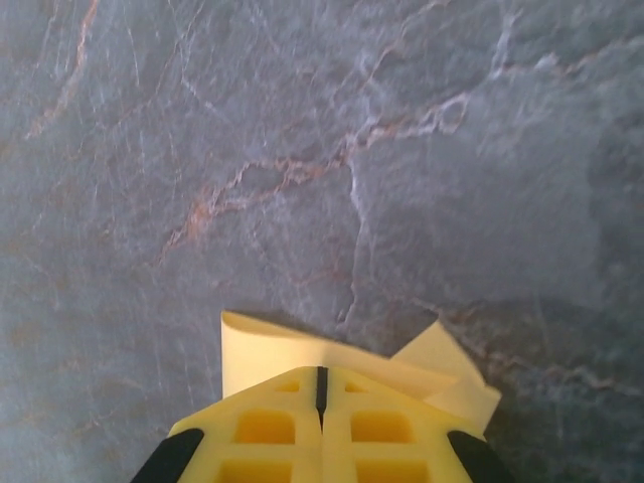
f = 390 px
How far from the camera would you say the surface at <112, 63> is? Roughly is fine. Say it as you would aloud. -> Fifteen centimetres.
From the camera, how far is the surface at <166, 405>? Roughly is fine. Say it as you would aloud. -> Fifteen centimetres.
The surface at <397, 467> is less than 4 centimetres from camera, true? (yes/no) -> No.
